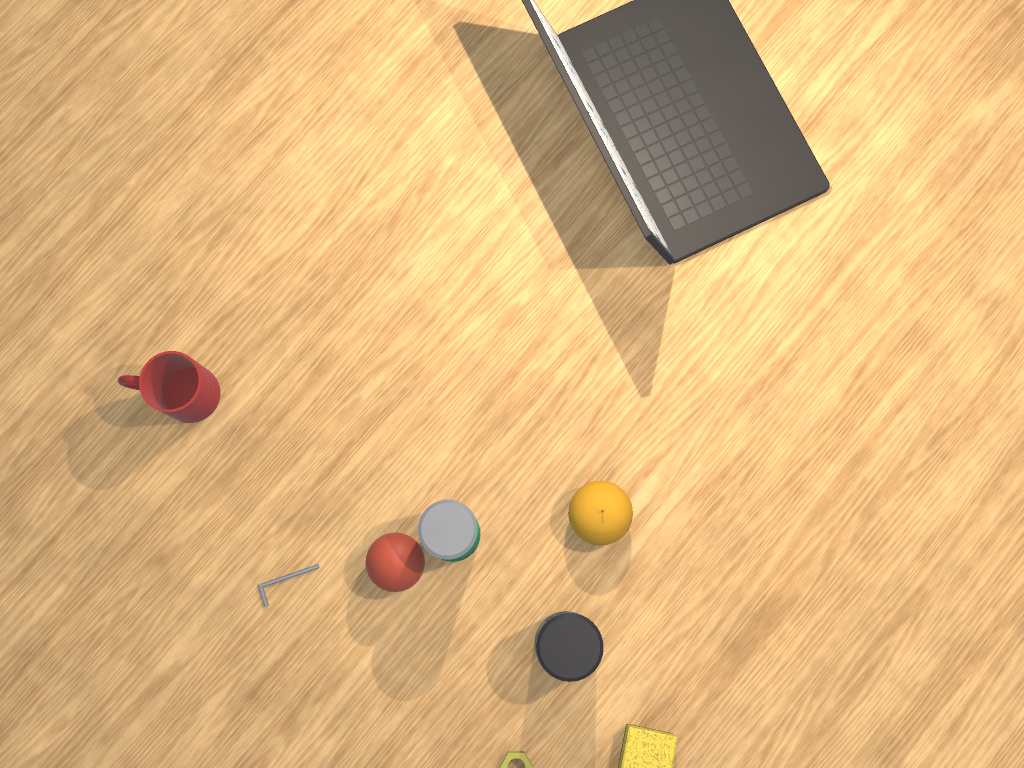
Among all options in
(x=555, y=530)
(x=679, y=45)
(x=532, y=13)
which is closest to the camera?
(x=532, y=13)

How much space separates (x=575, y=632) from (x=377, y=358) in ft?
1.371

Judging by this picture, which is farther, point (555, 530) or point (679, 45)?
point (679, 45)

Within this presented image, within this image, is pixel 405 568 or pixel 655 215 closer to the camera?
pixel 405 568

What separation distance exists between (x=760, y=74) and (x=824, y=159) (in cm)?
13.6

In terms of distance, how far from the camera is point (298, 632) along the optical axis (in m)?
1.406

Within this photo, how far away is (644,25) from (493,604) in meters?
0.756

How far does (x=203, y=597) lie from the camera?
4.638 feet

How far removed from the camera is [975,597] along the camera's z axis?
1412 mm

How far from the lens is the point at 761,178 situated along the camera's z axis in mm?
1489

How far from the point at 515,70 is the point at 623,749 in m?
0.849

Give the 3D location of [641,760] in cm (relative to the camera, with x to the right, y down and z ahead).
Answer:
(14.7, 42.7, 134.5)

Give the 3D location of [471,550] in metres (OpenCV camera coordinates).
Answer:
(-0.046, 0.189, 1.347)

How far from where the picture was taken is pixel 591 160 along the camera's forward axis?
59.29 inches

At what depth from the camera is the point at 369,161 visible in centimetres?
150.6

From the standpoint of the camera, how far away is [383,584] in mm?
1362

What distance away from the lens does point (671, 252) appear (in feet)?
4.831
